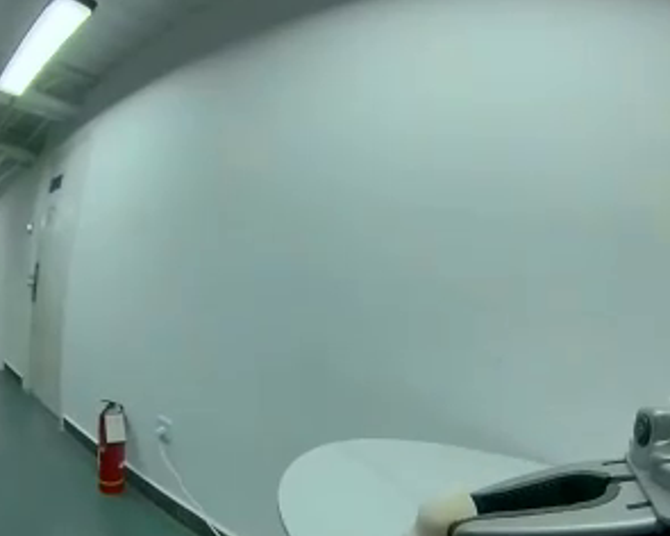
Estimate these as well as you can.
closer one? the surface at (378, 303) / the surface at (539, 416) The surface at (539, 416).
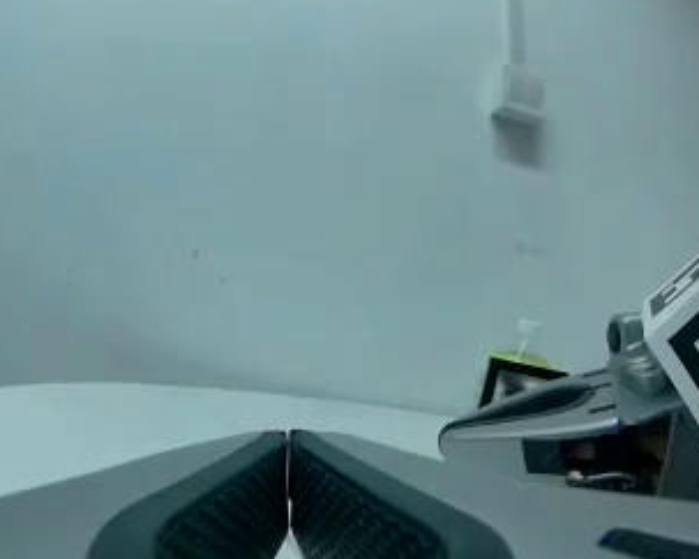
closer one? the surface at (261, 550) / the surface at (95, 340) The surface at (261, 550).
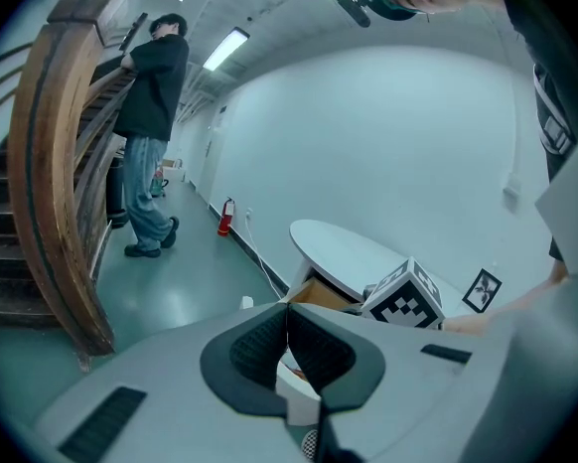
closer one? the surface at (268, 155) / the surface at (210, 199) The surface at (268, 155).
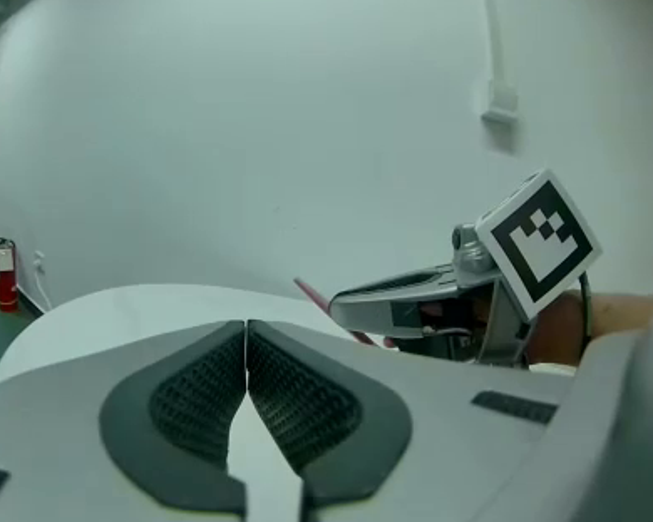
closer one? the surface at (402, 193) / the surface at (441, 335) The surface at (441, 335).
